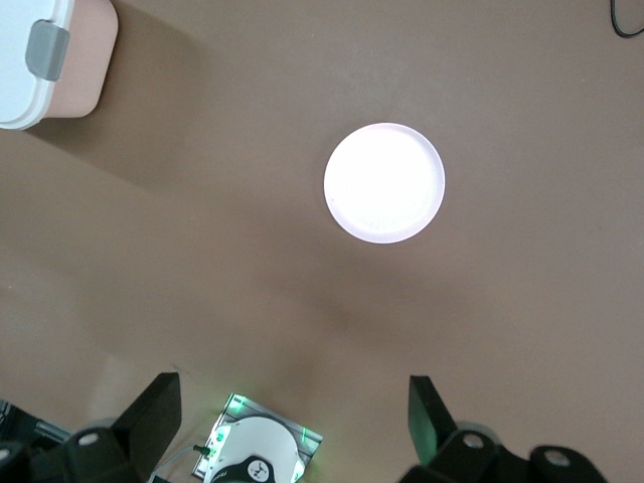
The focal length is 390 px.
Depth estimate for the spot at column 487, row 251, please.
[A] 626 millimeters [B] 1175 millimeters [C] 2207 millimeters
A
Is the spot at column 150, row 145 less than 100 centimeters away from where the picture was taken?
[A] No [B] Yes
B
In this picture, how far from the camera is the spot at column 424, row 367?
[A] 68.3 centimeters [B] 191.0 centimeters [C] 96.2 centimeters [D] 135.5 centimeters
A
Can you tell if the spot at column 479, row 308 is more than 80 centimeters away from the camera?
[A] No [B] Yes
A
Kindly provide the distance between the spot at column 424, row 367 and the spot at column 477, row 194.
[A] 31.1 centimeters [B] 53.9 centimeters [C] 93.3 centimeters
A
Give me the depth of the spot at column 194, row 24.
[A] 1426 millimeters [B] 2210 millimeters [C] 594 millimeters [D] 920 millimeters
C
